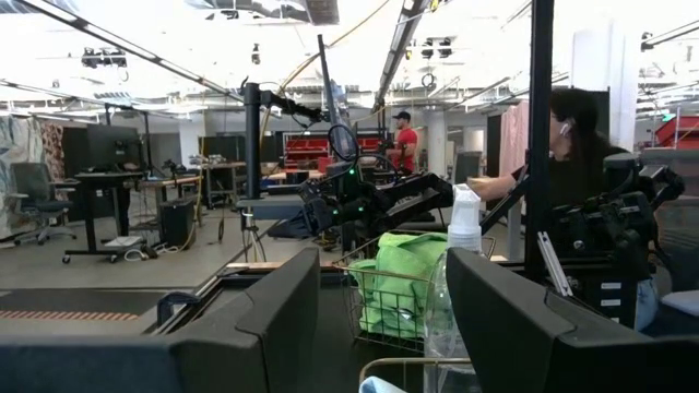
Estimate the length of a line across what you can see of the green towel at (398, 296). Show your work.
Actual size ≈ 15.8 cm
Opposite edges: (398, 235), (398, 335)
Size in pixels = 335 - 235 = 100 px
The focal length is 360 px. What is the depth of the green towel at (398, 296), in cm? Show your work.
Distance from the camera = focal length × actual size / size in pixels = 360 × 15.8 / 100 = 56.9 cm
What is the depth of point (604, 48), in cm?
354.6
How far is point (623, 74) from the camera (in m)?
3.511
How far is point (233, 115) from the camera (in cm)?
599.8
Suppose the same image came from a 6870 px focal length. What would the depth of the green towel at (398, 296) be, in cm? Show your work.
Distance from the camera = focal length × actual size / size in pixels = 6870 × 15.8 / 100 = 1085.5 cm
